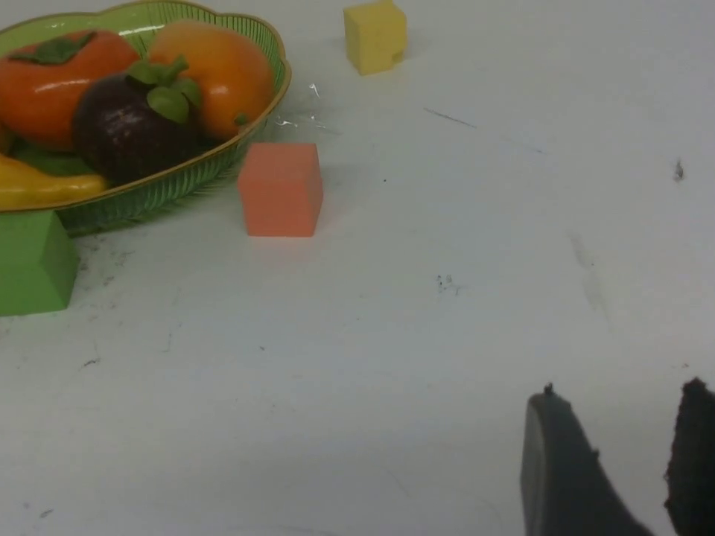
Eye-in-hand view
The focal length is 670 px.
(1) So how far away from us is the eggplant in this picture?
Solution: 36.4 cm
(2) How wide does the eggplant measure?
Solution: 7.4 cm
